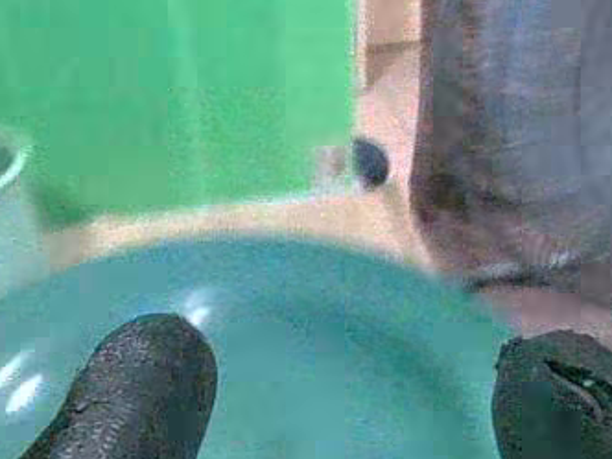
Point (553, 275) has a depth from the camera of 29.2 in.
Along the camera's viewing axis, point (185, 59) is 14.0 in out.
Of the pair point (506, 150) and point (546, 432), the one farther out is point (506, 150).
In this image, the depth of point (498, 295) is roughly 29.7 in.
